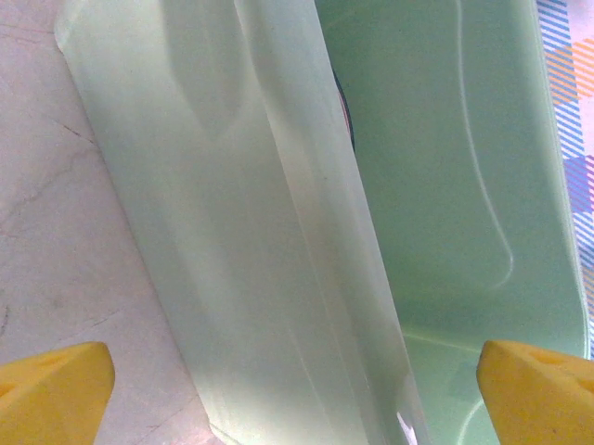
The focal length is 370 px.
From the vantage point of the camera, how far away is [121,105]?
0.17 m

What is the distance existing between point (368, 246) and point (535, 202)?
24.2cm

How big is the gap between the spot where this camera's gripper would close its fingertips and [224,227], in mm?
61

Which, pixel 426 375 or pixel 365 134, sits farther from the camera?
pixel 365 134

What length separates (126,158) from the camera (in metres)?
0.19

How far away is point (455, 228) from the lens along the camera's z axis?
12.09 inches

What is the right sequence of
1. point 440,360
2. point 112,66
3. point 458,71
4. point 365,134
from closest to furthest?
point 112,66 → point 458,71 → point 440,360 → point 365,134

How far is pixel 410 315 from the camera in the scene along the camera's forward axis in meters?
0.35

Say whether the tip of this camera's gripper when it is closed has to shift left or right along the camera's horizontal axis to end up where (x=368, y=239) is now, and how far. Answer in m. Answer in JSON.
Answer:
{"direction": "right", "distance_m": 0.017}

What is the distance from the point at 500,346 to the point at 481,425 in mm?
189

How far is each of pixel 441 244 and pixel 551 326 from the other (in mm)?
101

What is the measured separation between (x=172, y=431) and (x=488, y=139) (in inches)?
11.99

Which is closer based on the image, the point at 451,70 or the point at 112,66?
the point at 112,66

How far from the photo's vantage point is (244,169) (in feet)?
0.37

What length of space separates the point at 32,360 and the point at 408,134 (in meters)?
0.29

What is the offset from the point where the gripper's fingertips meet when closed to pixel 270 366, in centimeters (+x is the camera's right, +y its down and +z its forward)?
(-1.0, 2.4, 5.7)

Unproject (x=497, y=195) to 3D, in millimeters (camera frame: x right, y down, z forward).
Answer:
(158, -22, 279)

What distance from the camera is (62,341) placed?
0.20m

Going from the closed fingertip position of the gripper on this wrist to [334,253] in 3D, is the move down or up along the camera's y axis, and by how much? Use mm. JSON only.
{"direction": "up", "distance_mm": 28}

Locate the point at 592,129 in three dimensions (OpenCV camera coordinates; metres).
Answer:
(0.464, -0.146, 0.556)

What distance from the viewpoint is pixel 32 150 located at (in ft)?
0.66

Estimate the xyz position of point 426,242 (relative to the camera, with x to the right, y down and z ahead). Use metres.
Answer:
(0.121, 0.017, 0.328)

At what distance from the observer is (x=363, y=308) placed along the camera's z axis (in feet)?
0.28

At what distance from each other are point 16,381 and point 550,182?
0.31 m

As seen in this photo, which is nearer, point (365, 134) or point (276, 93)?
point (276, 93)

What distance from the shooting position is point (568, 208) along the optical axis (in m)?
0.26

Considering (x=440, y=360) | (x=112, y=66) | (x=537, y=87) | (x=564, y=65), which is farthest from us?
(x=564, y=65)
